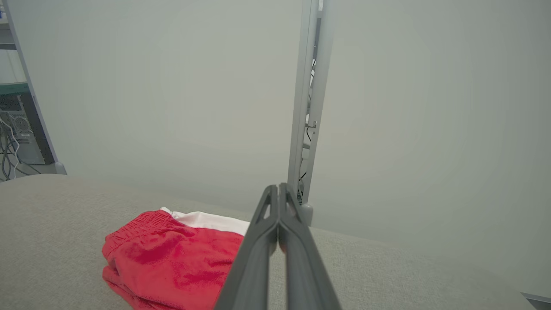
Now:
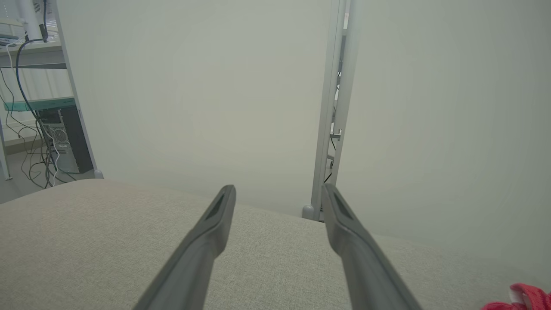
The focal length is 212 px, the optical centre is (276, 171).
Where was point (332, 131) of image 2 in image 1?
[307, 123]
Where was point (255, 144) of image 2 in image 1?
[225, 136]
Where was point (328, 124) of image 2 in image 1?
[303, 114]
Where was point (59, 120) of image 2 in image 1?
[19, 107]
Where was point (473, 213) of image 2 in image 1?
[449, 209]
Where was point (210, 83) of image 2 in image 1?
[175, 68]
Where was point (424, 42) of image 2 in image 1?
[403, 27]
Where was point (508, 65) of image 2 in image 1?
[489, 53]
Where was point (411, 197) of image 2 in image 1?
[387, 193]
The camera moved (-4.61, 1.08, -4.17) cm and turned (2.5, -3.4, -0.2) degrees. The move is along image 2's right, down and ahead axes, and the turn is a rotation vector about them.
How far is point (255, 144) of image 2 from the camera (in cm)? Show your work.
Same point in image 1: (225, 136)
Lens distortion: small
Without the rotation = (225, 136) rotated by (-2.5, 3.4, 0.2) degrees = (239, 146)
Disparity in x = 239 - 255 = -16 px
Pixels from centre = 239 - 276 = -37 px
Depth = (focal length × move right - pixels from centre × move ahead) / disparity = (212 × (-4.61) - (-37) × (-4.17)) / (-16) = (-977.32 - 154.29) / (-16) = -1131.61 / (-16) = 70.7 cm
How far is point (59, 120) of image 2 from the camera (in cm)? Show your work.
Same point in image 1: (19, 107)
Lens distortion: too large to triangulate
Estimated depth ≈ 109.3 cm
